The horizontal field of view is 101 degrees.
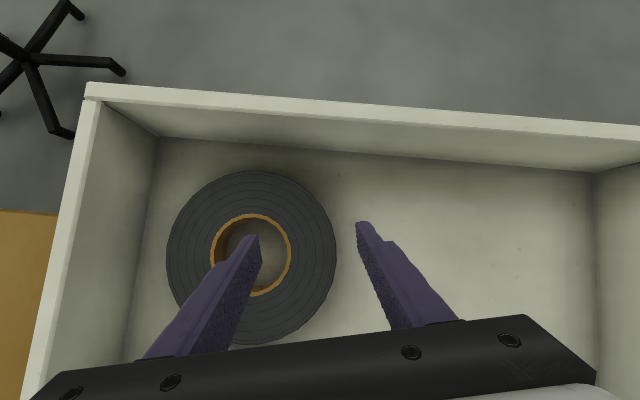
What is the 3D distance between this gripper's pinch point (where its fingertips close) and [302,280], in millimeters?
37

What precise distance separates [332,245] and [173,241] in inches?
5.27

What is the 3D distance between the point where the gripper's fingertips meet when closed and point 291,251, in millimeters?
25

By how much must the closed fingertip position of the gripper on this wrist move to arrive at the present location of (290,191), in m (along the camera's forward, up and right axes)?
(0.023, 0.040, -0.016)

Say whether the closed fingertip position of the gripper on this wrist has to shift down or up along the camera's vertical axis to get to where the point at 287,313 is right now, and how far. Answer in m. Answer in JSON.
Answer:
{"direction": "down", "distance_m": 0.059}

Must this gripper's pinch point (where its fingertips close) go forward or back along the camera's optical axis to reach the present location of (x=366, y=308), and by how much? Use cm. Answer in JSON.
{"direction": "forward", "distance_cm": 3.7}

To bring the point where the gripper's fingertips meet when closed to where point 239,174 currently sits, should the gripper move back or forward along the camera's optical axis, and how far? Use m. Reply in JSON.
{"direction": "forward", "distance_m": 0.025}

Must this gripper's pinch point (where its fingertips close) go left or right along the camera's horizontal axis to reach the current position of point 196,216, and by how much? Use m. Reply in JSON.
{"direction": "left", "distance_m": 0.096}

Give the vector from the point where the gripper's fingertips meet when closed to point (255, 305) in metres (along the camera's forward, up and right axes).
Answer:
(0.012, -0.053, -0.044)

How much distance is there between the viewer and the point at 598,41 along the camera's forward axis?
1.096 metres

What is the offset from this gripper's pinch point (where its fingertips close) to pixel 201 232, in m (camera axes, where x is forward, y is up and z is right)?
(0.019, 0.005, -0.091)

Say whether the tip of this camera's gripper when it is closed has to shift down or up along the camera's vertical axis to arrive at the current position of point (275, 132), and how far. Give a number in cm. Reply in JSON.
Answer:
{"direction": "up", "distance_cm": 9.0}

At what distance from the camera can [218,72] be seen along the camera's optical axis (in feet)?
3.586

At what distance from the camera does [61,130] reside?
100.7cm

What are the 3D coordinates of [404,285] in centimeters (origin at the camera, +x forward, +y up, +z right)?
(11.1, -3.6, 3.5)

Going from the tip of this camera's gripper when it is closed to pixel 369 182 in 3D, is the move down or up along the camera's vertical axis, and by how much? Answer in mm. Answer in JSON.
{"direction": "up", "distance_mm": 50}

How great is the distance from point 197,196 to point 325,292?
0.135m

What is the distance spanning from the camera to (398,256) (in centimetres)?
13.8

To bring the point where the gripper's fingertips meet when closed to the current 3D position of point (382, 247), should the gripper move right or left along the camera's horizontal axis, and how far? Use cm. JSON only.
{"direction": "right", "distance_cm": 4.4}

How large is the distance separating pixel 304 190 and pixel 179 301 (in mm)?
137
